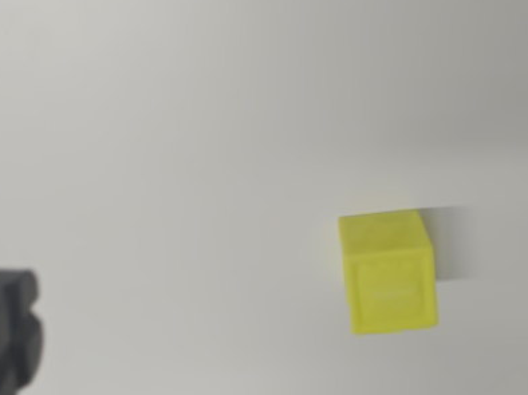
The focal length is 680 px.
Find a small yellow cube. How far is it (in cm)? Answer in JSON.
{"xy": [386, 273], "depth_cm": 41.5}
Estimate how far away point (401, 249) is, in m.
0.41
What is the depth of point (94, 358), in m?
0.48
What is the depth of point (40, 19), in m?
0.42
